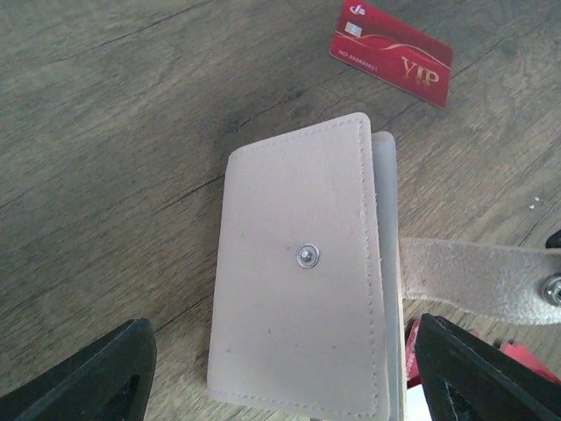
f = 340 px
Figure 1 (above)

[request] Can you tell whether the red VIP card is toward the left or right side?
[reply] right
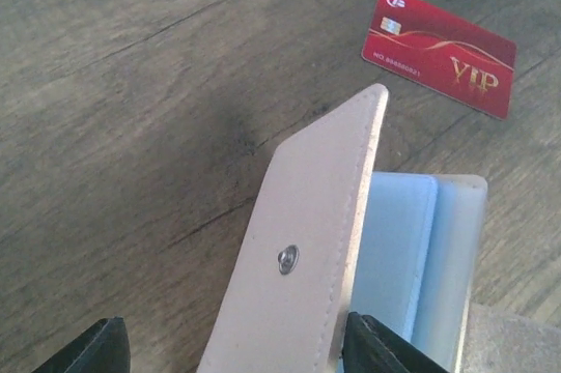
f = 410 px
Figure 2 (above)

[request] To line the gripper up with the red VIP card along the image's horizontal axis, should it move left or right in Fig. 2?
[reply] right
